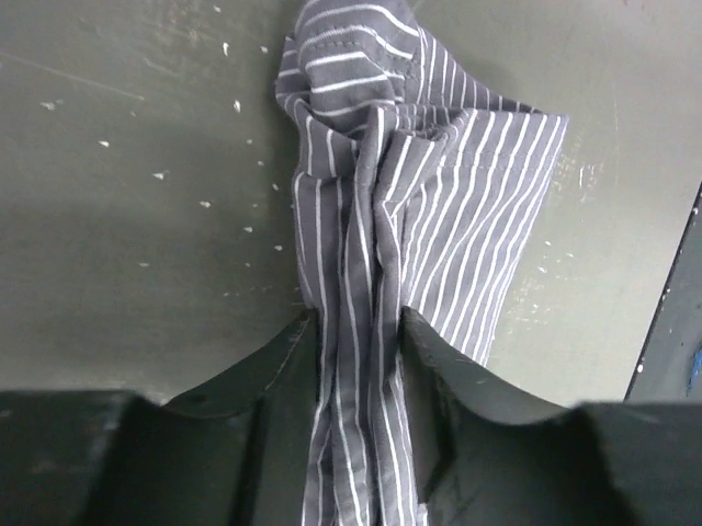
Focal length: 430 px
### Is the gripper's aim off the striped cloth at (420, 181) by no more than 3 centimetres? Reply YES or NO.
NO

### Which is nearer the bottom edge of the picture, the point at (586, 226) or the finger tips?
the finger tips

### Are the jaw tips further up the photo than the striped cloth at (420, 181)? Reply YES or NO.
NO

